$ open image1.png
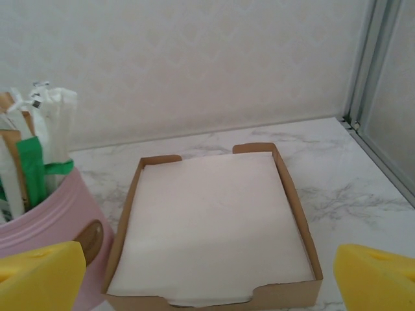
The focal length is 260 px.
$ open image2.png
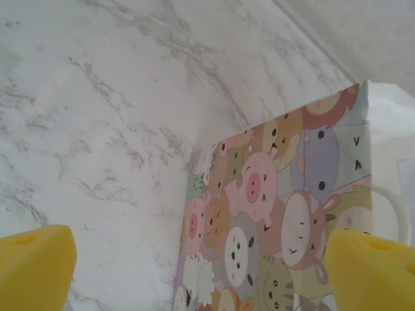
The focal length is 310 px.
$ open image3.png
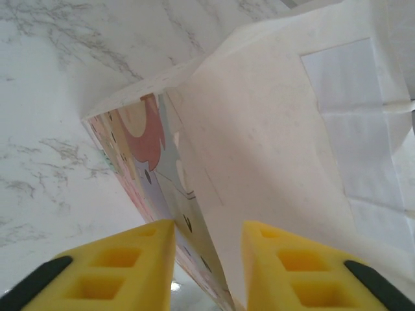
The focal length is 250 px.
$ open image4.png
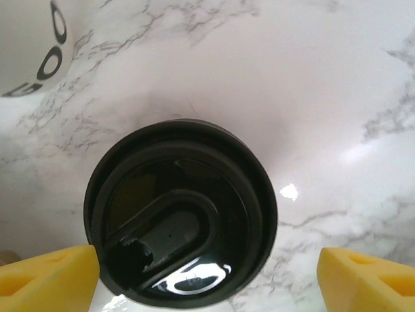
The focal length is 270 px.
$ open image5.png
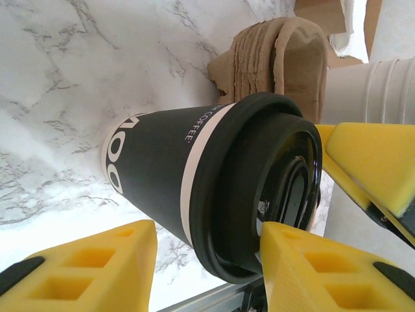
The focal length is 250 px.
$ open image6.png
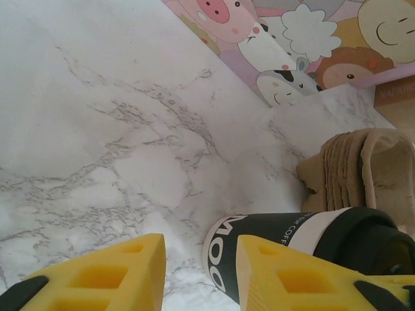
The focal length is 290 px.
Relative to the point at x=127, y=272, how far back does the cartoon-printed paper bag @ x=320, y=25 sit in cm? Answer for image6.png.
12.4 cm
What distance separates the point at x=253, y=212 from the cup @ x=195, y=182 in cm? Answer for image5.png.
2.3 cm
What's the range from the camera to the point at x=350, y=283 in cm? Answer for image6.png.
6.2 cm
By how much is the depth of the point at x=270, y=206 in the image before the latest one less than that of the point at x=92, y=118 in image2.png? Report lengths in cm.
26.0 cm
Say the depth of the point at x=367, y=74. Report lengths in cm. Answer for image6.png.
21.2 cm
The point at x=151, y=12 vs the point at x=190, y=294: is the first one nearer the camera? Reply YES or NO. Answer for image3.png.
YES
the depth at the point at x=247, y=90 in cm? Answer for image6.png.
27.7 cm
